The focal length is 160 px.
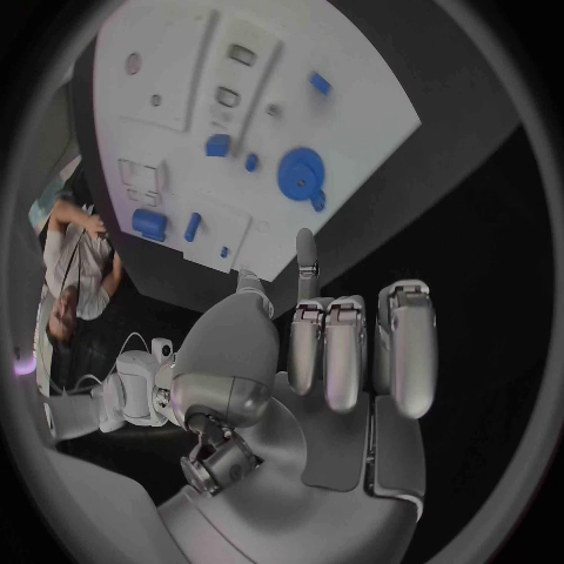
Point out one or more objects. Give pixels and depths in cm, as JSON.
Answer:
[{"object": "gear", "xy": [303, 176], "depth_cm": 16.1}]

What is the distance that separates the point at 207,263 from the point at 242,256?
72 millimetres

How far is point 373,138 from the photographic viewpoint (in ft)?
0.430

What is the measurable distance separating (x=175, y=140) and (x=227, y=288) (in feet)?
0.983

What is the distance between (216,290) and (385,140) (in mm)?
428

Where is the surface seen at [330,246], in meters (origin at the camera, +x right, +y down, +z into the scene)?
(0.079, -0.051, 0.270)

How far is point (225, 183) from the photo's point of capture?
0.601 ft

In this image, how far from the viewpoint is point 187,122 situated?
0.390 ft

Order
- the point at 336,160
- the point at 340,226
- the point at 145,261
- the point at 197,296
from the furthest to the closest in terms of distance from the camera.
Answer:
the point at 197,296, the point at 145,261, the point at 340,226, the point at 336,160

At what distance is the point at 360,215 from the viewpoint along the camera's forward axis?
214 millimetres

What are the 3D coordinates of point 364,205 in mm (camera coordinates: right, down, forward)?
(112, -88, 200)

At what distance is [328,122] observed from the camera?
0.127 meters

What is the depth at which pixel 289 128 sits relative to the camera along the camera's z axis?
13.5 centimetres

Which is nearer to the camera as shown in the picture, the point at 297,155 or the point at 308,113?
the point at 308,113

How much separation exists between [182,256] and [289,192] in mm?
258

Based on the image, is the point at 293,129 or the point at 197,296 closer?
the point at 293,129

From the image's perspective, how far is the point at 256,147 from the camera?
0.494ft

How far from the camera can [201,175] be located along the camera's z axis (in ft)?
0.560
